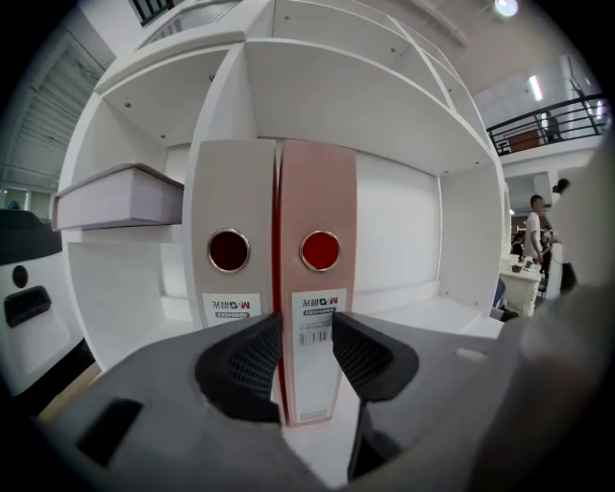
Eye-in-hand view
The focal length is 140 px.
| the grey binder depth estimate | 3.5 inches |
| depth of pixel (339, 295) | 4.5 inches |
